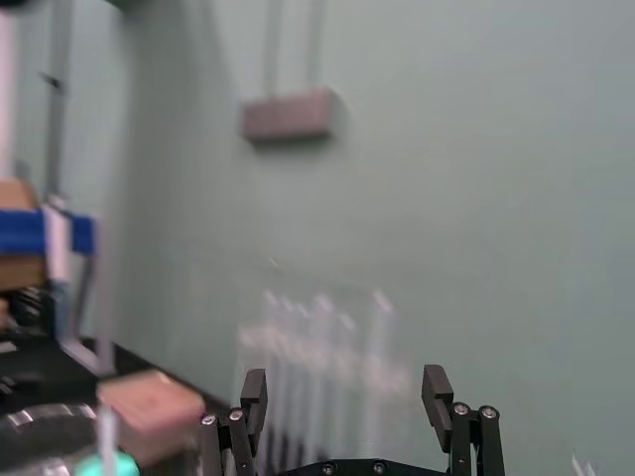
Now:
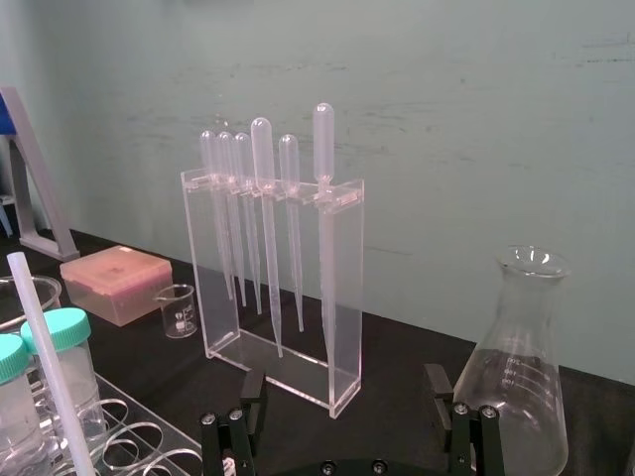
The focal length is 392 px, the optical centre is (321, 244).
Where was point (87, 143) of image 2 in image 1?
[143, 257]
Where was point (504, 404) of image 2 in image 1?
out of view
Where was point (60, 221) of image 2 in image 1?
[106, 336]
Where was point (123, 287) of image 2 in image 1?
[155, 422]
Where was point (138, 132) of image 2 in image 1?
[191, 256]
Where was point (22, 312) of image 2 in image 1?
[68, 446]
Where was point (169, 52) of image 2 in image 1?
[236, 196]
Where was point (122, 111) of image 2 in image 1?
[182, 236]
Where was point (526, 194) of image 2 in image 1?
[562, 382]
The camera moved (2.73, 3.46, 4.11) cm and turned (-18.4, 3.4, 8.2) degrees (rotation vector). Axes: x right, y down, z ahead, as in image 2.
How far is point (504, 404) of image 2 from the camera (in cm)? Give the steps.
Same point in image 1: out of view, so can't triangulate
Estimated depth ≈ 24.3 cm
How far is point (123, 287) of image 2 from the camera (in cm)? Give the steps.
Same point in image 1: (155, 422)
Lens distortion: small
Corrected for the turn = (155, 422) rotated by (18.4, -3.4, -8.2) degrees = (161, 309)
Parallax in x = 161 - 123 = 38 px
Pixels from centre = 161 - 321 = -160 px
Depth = (focal length × move right - pixels from centre × move ahead) / parallax = (392 × 2.73 - (-160) × 4.11) / 38 = (1070.16 - (-657.6)) / 38 = 1727.76 / 38 = 45.5 cm
